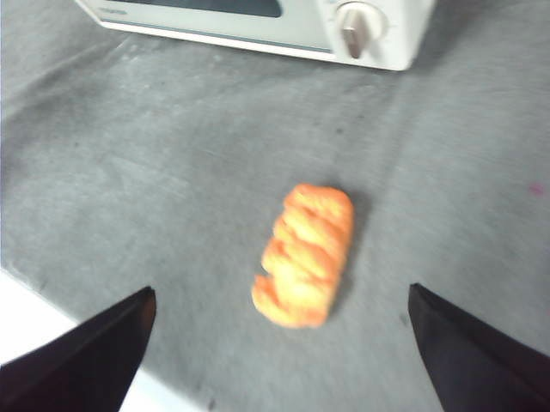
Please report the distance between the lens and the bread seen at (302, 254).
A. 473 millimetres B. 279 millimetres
B
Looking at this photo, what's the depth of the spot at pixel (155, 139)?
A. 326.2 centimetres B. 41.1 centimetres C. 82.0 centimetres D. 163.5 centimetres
B
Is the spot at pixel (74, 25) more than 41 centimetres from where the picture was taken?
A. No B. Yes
B
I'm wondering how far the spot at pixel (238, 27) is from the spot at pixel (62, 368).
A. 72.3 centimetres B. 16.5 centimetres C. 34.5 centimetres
C
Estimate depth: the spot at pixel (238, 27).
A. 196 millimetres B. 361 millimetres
B
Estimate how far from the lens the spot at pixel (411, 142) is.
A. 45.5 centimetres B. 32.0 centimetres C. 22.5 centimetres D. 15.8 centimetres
B
